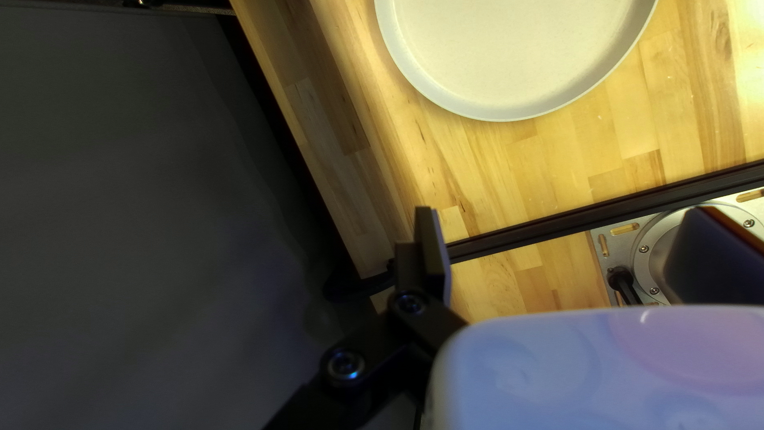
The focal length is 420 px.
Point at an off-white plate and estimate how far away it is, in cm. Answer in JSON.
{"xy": [502, 59], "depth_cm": 41.7}
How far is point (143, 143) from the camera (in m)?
0.430
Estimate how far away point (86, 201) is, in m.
0.357
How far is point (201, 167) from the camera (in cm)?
49.8
